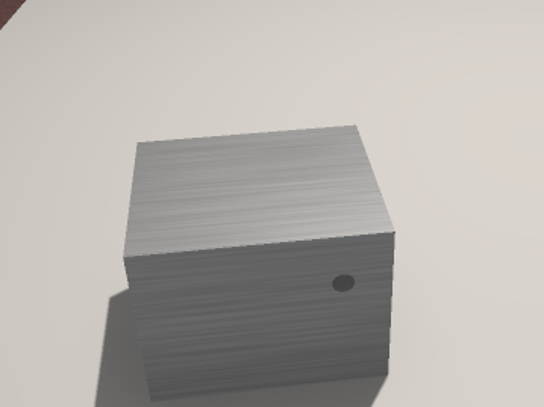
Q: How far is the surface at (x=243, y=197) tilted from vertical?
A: 90 degrees
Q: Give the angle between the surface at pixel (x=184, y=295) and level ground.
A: 90 degrees
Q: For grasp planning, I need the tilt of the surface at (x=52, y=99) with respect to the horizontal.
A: 0 degrees
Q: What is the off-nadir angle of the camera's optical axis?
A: 55 degrees
